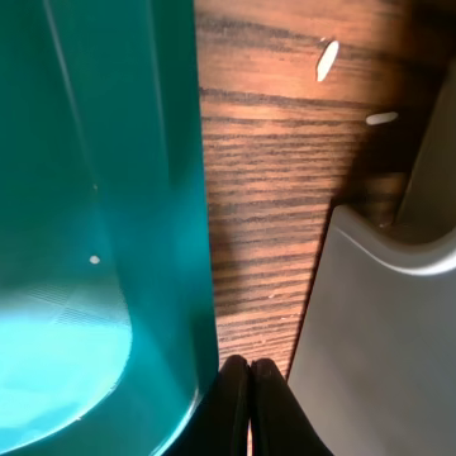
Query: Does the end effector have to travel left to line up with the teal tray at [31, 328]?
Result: yes
